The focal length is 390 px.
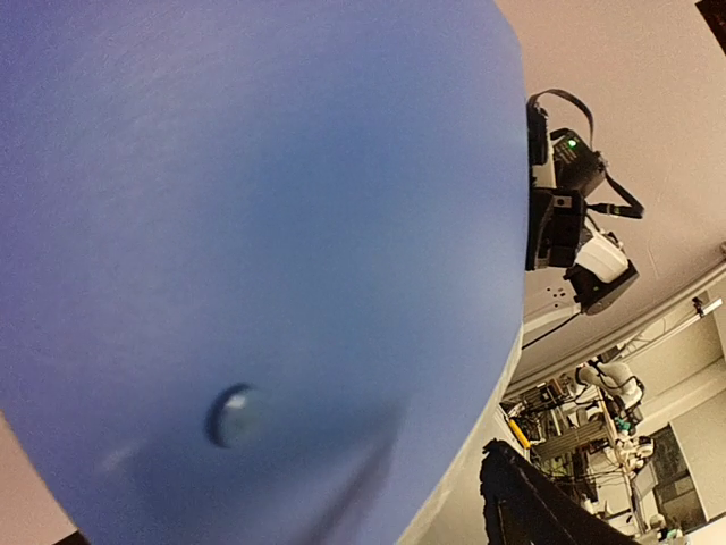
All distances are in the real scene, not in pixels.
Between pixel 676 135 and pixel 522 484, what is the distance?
2.878 feet

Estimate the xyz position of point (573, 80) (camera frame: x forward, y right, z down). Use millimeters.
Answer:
(624, 439, -370)

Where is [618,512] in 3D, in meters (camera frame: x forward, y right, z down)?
(1.812, 1.796, 1.669)

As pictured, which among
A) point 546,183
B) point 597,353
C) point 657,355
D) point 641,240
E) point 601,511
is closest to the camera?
point 546,183

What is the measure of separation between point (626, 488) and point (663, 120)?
2.48 m

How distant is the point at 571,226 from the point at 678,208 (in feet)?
2.02

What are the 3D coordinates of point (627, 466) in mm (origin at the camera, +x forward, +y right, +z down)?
(2032, 1972, 1438)

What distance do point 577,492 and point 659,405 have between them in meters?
3.06

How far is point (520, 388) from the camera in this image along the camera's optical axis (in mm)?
881

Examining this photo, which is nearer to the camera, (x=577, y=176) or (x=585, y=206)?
(x=585, y=206)

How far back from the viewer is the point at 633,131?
614 millimetres

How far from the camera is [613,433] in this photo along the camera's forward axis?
2318 millimetres

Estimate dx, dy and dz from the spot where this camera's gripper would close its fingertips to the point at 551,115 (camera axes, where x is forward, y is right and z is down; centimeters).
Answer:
(56.9, 39.6, -35.2)

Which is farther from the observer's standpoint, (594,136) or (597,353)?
(597,353)

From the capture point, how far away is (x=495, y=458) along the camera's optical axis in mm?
89

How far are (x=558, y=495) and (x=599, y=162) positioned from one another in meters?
0.39

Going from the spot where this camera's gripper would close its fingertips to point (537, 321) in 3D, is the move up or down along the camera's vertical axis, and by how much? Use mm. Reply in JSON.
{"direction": "down", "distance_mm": 47}

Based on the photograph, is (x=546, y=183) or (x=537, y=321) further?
(x=537, y=321)

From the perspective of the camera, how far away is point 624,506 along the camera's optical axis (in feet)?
6.16

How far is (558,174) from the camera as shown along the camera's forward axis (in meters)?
0.36

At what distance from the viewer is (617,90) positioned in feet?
1.96

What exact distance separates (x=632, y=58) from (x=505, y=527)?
0.86 meters

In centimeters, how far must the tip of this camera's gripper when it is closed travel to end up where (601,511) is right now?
332.7

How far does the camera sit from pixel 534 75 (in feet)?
2.13

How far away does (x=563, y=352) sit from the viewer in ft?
2.70

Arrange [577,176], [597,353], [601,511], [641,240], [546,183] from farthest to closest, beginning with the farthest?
1. [601,511]
2. [597,353]
3. [641,240]
4. [577,176]
5. [546,183]

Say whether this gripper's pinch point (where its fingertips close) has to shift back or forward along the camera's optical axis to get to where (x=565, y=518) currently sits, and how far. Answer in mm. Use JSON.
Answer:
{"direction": "back", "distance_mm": 38}
